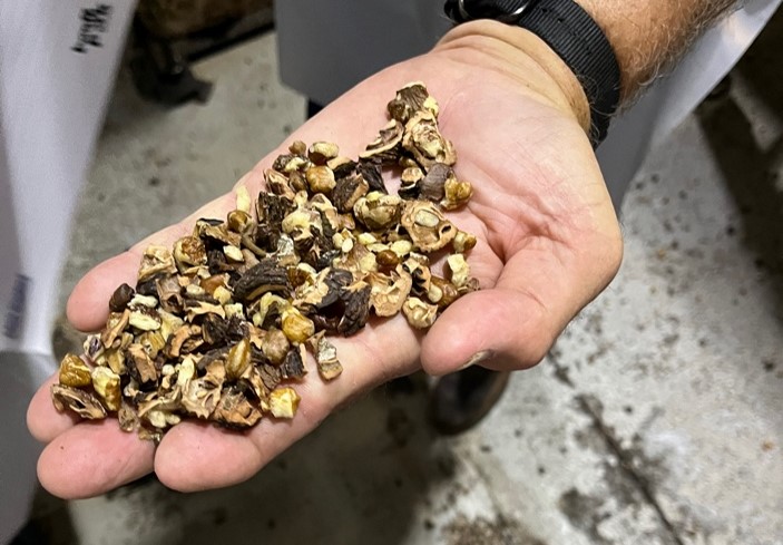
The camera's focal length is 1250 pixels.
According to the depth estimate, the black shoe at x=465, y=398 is 1.27 m from the camera.
